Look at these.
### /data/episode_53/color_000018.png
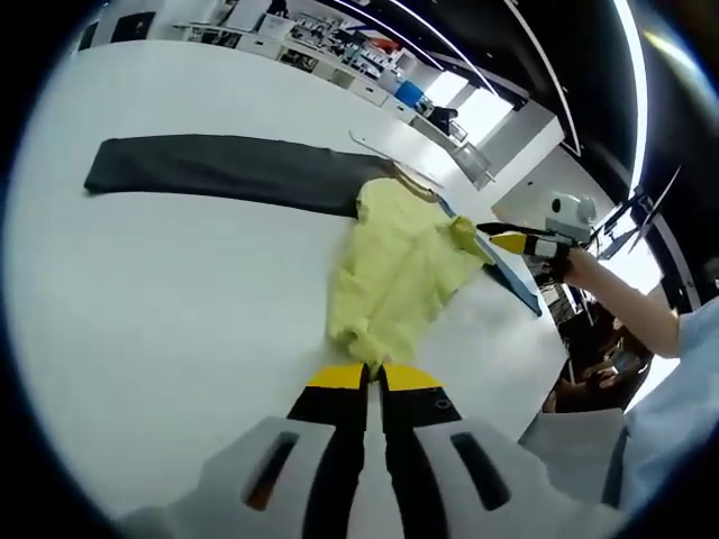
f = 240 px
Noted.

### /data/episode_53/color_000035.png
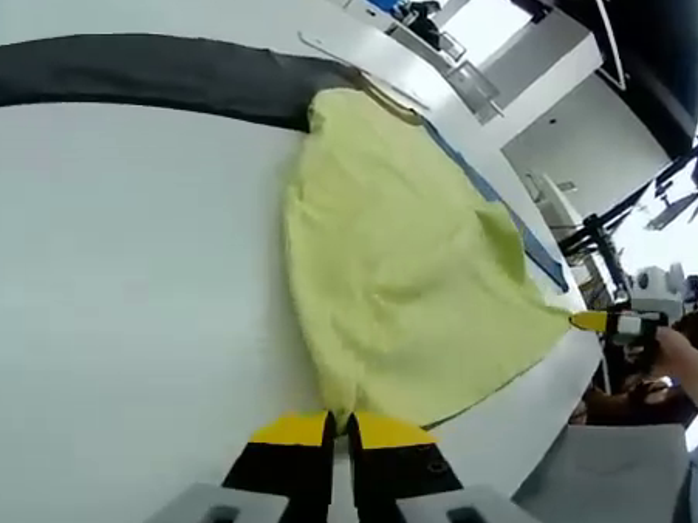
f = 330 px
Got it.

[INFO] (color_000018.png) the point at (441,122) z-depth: 240.3 centimeters
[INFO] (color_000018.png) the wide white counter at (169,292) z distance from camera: 10.6 centimeters
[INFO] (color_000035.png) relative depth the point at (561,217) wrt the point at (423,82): 121.0 centimeters
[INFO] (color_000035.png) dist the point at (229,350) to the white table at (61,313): 7.3 centimeters
